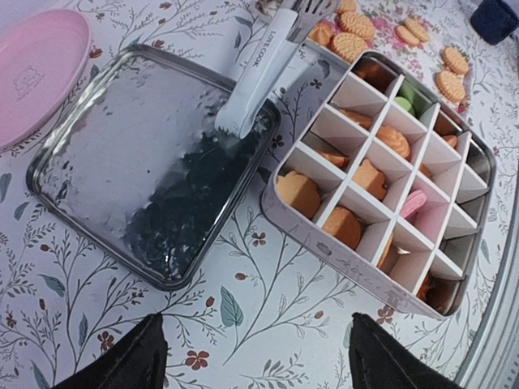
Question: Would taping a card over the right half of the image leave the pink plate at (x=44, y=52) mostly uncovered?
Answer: Yes

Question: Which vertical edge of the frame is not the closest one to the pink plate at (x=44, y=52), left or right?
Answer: Right

